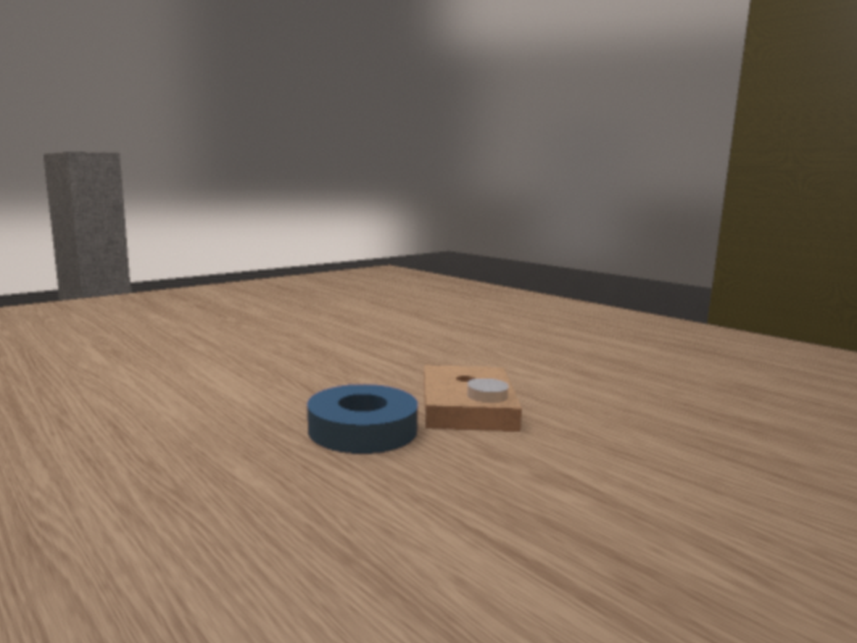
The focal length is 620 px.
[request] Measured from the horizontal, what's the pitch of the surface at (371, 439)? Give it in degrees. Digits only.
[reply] 90
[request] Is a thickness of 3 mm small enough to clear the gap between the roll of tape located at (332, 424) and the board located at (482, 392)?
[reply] Yes.
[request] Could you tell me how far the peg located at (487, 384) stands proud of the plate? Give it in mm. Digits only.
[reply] 8
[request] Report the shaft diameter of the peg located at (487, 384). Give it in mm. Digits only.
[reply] 27
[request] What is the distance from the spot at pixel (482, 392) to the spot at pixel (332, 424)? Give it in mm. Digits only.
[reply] 102
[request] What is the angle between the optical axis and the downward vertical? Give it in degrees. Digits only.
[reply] 77
